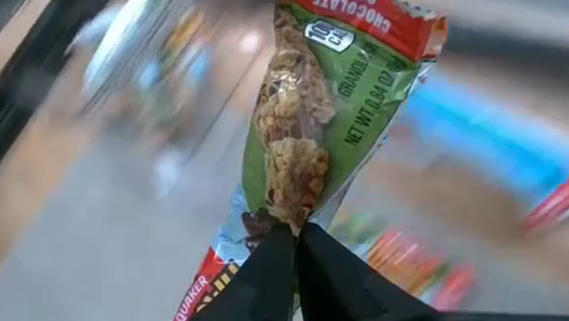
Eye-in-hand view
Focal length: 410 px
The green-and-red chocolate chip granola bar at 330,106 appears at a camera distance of 107 mm.
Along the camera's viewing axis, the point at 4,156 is 423 mm out.
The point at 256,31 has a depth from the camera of 344 mm.
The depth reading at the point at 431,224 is 237 mm.
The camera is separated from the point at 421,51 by 103 mm.
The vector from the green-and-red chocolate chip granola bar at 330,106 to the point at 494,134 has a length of 174 mm.
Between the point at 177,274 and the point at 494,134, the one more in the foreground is the point at 494,134.
